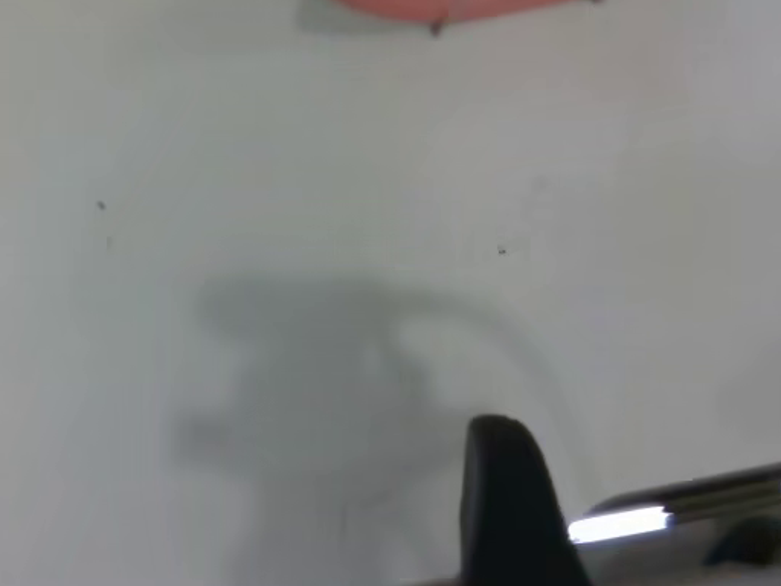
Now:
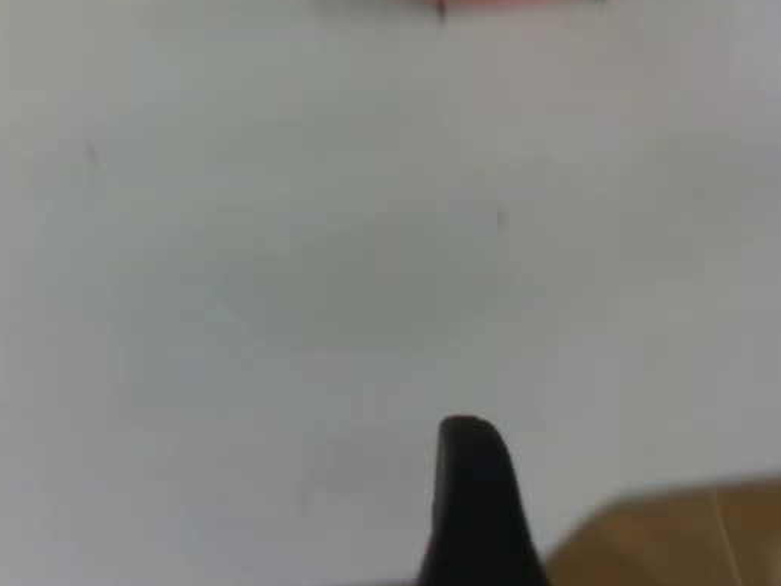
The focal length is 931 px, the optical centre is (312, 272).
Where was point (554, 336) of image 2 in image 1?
[549, 376]
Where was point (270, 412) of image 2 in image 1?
[306, 462]
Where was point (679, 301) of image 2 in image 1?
[659, 337]
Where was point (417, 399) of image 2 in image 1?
[432, 441]
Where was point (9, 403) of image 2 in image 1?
[75, 468]
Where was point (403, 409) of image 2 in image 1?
[421, 451]
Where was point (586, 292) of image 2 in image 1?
[577, 333]
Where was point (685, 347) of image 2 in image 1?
[663, 379]
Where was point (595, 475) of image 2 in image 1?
[584, 497]
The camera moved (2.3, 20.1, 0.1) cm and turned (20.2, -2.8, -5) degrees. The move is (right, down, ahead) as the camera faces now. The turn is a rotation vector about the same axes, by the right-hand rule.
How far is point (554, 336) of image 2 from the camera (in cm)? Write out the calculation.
Same point in image 1: (549, 376)
Lens distortion: small
Without the rotation = (549, 376) rotated by (-20.2, 2.8, 5) degrees = (602, 768)
Shift in y = 768 - 336 = 432 px
Pixels from centre = 768 - 272 = 496 px
Depth = (focal length · move down - pixels from centre · move ahead) / shift = (931 · 20.1 - 496 · 0.1) / 432 = (18713.1 - 49.6) / 432 = 18663.5 / 432 = 43.2 cm
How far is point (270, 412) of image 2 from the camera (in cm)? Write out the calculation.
Same point in image 1: (306, 462)
Lens distortion: small
Without the rotation = (306, 462) rotated by (-20.2, 2.8, 5) degrees = (320, 848)
Shift in y = 848 - 412 = 436 px
Pixels from centre = 848 - 272 = 576 px
Depth = (focal length · move down - pixels from centre · move ahead) / shift = (931 · 20.1 - 576 · 0.1) / 436 = (18713.1 - 57.6) / 436 = 18655.5 / 436 = 42.8 cm
